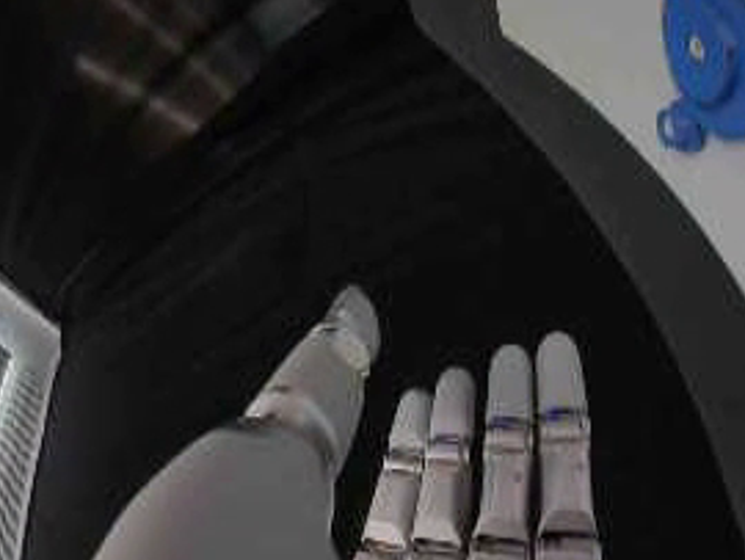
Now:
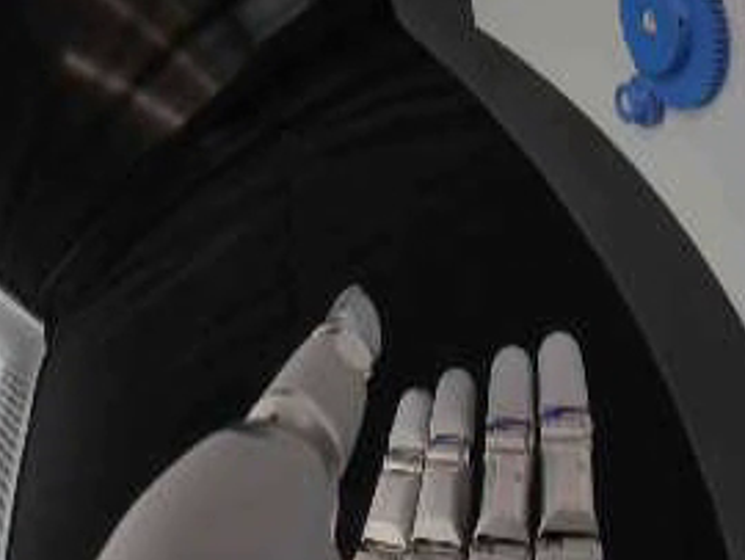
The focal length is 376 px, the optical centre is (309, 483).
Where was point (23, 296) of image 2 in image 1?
[39, 299]
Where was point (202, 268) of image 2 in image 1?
[219, 274]
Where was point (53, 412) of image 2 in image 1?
[69, 415]
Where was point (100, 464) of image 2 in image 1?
[116, 469]
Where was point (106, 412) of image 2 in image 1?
[122, 417]
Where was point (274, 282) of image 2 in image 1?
[291, 289]
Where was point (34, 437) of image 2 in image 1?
[50, 439]
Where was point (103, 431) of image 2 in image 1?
[119, 436]
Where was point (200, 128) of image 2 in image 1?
[215, 132]
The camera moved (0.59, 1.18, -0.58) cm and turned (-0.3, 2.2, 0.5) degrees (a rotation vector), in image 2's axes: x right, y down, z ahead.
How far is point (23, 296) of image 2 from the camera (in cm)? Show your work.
Same point in image 1: (39, 299)
Lens distortion: too large to triangulate
Estimated depth ≈ 133.9 cm
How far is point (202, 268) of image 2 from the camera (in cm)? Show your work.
Same point in image 1: (219, 274)
Lens distortion: too large to triangulate
Estimated depth ≈ 99.9 cm
